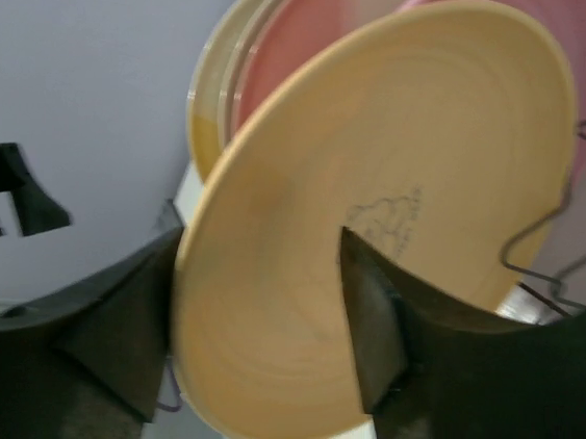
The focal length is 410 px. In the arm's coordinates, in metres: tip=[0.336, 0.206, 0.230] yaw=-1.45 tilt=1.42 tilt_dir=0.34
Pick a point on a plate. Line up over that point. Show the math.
Plate: pixel (419, 136)
Spot straight below the gripper: (535, 296)
Error right in the image: about 0.042 m (measured in the arm's xy plane; from this camera angle, the point appears left of the landing spot)
Error up in the image: about 0.038 m
Image right, in the arm's axes = (cos(yaw), sin(yaw)) = (cos(-1.45), sin(-1.45)) = (0.121, -0.993)
Image up, in the arm's axes = (-sin(yaw), cos(yaw)) = (0.993, 0.121)
Move = error right * image right + error up * image up = 0.042 * (0.121, -0.993) + 0.038 * (0.993, 0.121) = (0.043, -0.037) m
New position = tip + move = (0.336, 0.206) + (0.043, -0.037) = (0.379, 0.169) m
Length of the move = sqrt(0.043^2 + (-0.037)^2) = 0.057 m
Lined up before moving (within 0.02 m)? 0.057 >= 0.02, so no
